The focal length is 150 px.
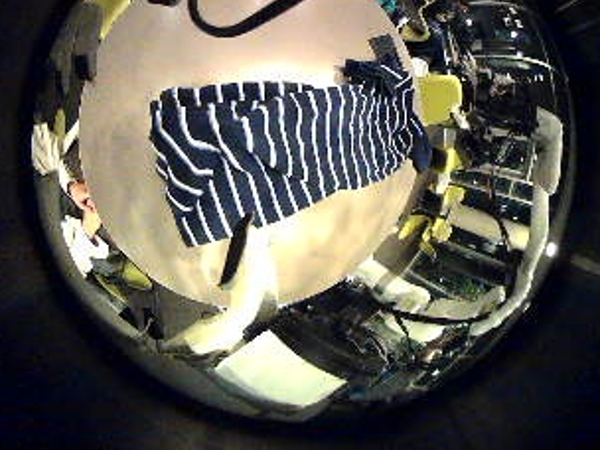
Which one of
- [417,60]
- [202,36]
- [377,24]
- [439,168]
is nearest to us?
[202,36]

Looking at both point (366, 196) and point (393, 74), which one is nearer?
point (393, 74)

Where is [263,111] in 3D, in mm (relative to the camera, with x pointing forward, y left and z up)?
(132, 45, 123)

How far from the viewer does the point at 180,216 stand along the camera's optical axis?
0.518 feet

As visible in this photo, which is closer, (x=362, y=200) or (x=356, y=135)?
(x=356, y=135)

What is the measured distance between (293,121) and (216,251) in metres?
0.24

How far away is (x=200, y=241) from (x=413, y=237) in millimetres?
4205

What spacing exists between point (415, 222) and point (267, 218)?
3.06m

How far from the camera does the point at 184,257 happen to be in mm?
233

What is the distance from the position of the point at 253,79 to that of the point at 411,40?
237.6cm

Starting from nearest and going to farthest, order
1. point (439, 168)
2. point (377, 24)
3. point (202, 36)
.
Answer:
point (202, 36) < point (377, 24) < point (439, 168)

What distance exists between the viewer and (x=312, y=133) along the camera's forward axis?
187 millimetres

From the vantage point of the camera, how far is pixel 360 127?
0.22 m

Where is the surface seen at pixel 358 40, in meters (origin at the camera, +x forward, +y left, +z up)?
(0.122, -0.125, 0.343)

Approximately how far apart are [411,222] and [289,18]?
3179 millimetres

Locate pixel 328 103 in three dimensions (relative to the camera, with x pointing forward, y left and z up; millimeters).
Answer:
(163, -43, 170)

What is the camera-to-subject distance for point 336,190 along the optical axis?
0.27 meters

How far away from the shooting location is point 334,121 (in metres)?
0.19

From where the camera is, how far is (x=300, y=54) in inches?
4.69

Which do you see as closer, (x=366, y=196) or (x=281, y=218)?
(x=281, y=218)

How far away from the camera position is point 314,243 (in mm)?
341

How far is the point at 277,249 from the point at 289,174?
0.16 metres

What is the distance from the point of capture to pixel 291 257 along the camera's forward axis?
1.086ft
